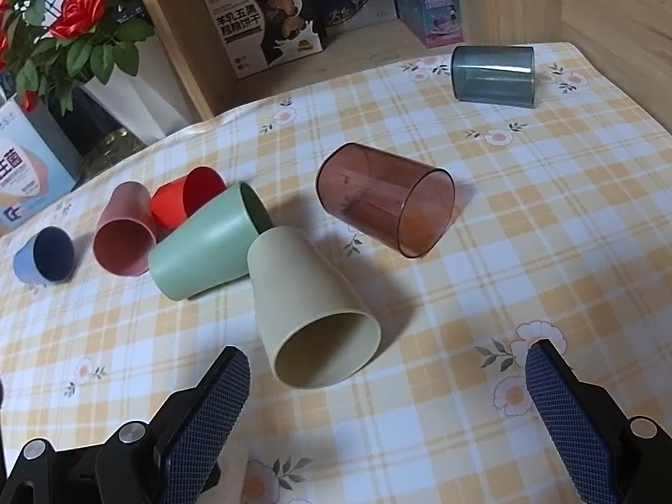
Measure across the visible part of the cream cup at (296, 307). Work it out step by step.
True size ≈ 11.8 cm
Edge pixels: (251, 245), (348, 378)
Size in the image = √((348 - 251)² + (378 - 245)²) = 165 px
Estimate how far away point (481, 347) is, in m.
0.252
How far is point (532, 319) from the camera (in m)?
0.257
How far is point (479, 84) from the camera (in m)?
0.403
